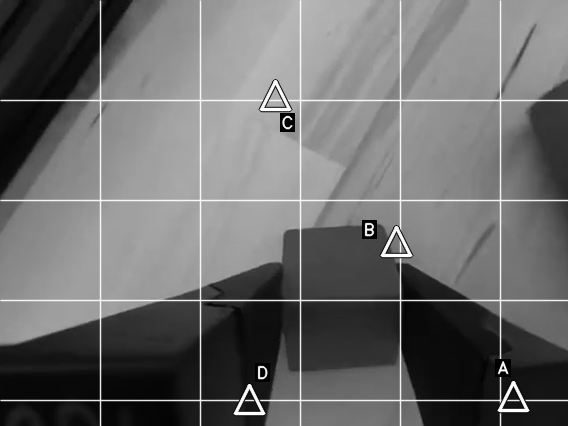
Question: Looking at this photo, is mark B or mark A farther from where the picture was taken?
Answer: mark B

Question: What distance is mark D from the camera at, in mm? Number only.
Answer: 68

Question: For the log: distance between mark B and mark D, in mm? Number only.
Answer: 57

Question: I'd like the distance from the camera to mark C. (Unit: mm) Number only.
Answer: 114

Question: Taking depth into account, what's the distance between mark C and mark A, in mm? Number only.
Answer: 94

